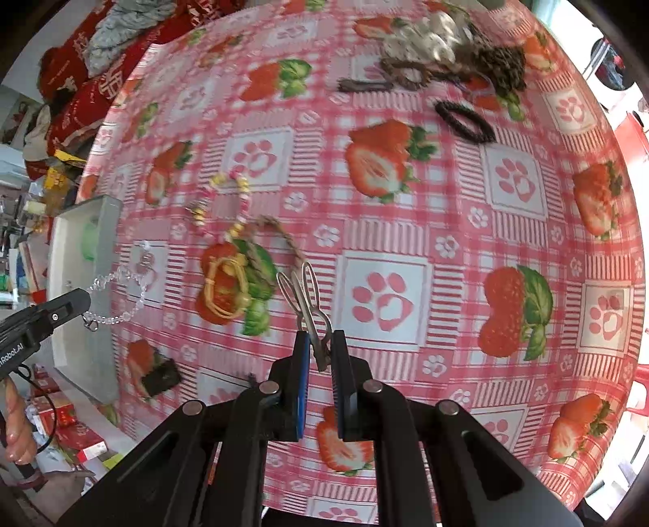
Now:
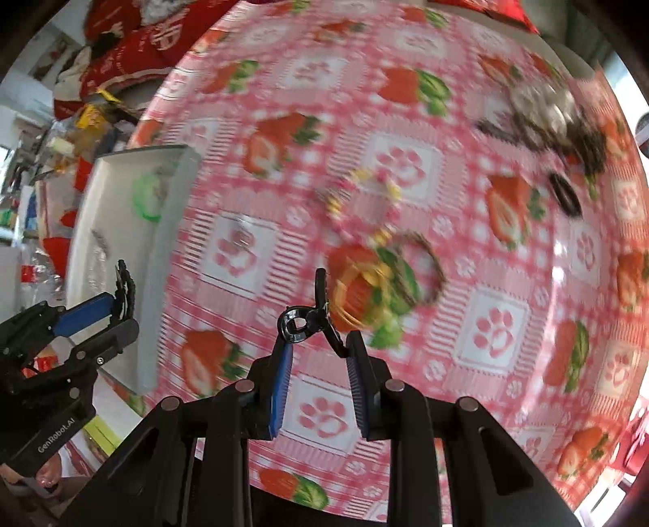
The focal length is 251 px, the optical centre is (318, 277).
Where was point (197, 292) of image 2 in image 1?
[128, 311]
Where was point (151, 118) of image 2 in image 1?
[90, 174]
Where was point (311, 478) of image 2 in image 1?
hidden
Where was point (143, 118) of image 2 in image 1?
[84, 175]
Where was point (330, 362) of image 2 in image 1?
[218, 353]
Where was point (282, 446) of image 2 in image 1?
hidden
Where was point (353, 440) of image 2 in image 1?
hidden
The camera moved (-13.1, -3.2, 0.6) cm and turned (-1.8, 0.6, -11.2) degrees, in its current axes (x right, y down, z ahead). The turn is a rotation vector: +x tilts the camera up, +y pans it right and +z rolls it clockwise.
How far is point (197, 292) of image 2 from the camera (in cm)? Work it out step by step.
Match in image 1: (128, 311)
Lens distortion: too large to triangulate
Depth ≈ 26.3 cm
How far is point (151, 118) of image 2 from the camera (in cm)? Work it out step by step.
Match in image 1: (90, 174)
Lens distortion: too large to triangulate
Depth ≈ 31.5 cm
